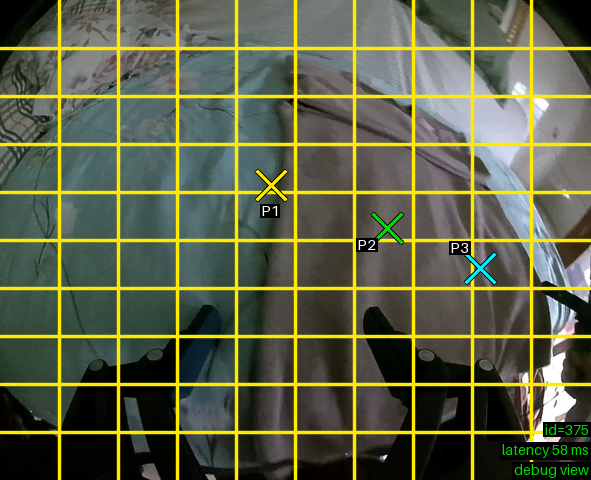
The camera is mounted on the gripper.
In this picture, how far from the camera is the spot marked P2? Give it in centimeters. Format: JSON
{"value_cm": 18.9}

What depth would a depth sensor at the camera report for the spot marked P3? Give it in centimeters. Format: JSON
{"value_cm": 20.3}

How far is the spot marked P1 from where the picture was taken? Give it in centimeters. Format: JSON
{"value_cm": 18.6}

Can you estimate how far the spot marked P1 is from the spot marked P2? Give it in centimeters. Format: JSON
{"value_cm": 10.8}

